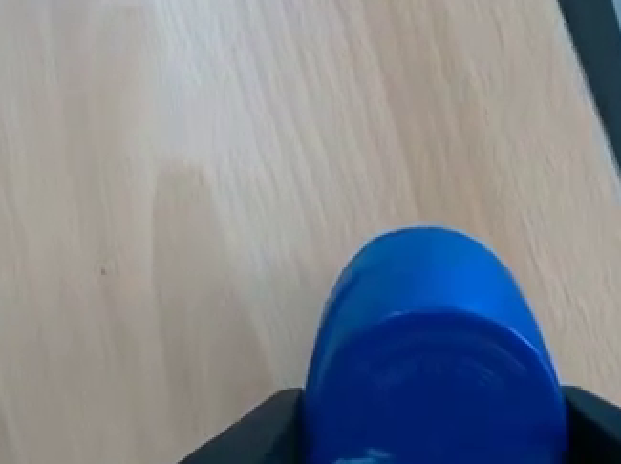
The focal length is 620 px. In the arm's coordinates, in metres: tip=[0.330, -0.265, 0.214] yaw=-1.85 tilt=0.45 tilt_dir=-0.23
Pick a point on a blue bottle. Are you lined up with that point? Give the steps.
Blue bottle: pixel (432, 426)
Going straight down, the gripper lands at: (436, 411)
Gap right in the picture ≈ -0.002 m
Gap up in the picture ≈ -0.001 m
Picture right, in the arm's axes = (cos(yaw), sin(yaw)) = (cos(-1.85), sin(-1.85)) = (-0.276, -0.961)
Picture up, in the arm's axes = (-sin(yaw), cos(yaw)) = (0.961, -0.276)
Move = gap right × picture right + gap up × picture up = -0.002 × (-0.276, -0.961) + (-0.001) × (0.961, -0.276) = (0.000, 0.002) m
Target = tip + move = (0.330, -0.265) + (0.000, 0.002) = (0.330, -0.263) m
Length of the move = √(0.000² + 0.002²) = 0.002 m
Lined up (within 0.02 m)? 0.002 < 0.02, so yes
